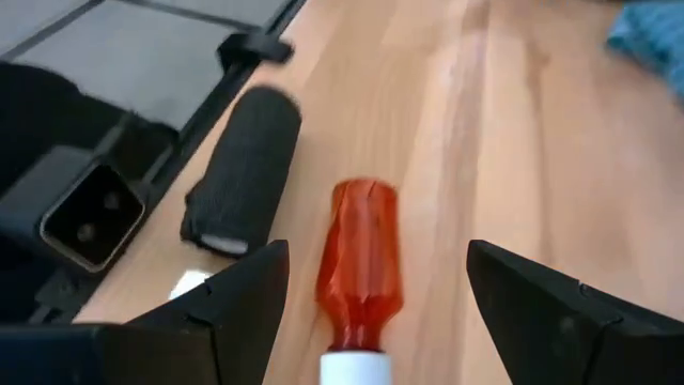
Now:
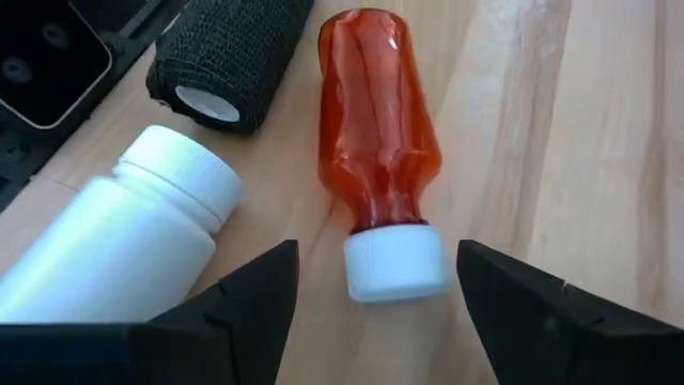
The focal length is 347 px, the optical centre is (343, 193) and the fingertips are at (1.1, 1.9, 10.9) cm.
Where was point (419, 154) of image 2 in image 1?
[386, 299]
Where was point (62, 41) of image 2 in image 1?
[114, 204]
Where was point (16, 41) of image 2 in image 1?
[87, 212]
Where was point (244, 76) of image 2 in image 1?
[251, 223]
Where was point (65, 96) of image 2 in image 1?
[111, 242]
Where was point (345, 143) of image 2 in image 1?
[336, 283]
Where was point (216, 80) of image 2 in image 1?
[233, 229]
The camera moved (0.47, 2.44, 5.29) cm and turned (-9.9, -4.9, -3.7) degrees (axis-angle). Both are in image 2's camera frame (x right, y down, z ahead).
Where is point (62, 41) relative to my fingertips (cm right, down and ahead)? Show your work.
Same point in image 1: (114, 204)
Lens distortion: small
With the camera's turn undone = (114, 204) rotated by (9.9, 4.9, 3.7) degrees = (154, 131)
Parallax in x = 154 − 62 = 92 px
Pixels from centre = 154 − 343 = -189 px
Depth = (focal length × move right − pixels from centre × move ahead) / parallax = (347 × 0.47 − (-189) × 5.29) / 92 = (163.09 − (-999.81)) / 92 = 1162.9 / 92 = 12.6 cm
Right of the camera = (x − centre x) × depth / focal length = (62 − 343) × 12.6 / 347 = -10.2 cm
Down from the camera = (y − centre y) × depth / focal length = (41 − 193) × 12.6 / 347 = -5.5 cm
From the fingertips = (right, down, depth) − fingertips = (-10.2, -5.5, 12.6) − (1.1, 1.9, 10.9) = (-11.3, -7.4, 1.7) cm
Would the fingertips close on that exact spot? no
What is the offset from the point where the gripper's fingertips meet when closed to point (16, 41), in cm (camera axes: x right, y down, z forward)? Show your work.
Same point in image 1: (87, 212)
Lens distortion: small
With the camera's turn undone = (87, 212) rotated by (9.9, 4.9, 3.7) degrees = (129, 138)
Parallax in x = 129 − 16 = 113 px
Pixels from centre = 129 − 343 = -214 px
Depth = (focal length × move right − pixels from centre × move ahead) / parallax = (347 × 0.47 − (-214) × 5.29) / 113 = (163.09 − (-1132.06)) / 113 = 1295.15 / 113 = 11.5 cm
Right of the camera ≈ -11.0 cm
Down from the camera ≈ -5.1 cm
From the fingertips = (right, down, depth) − fingertips = (-11.0, -5.1, 11.5) − (1.1, 1.9, 10.9) = (-12.1, -7.0, 0.6) cm
Would the fingertips close on that exact spot? no
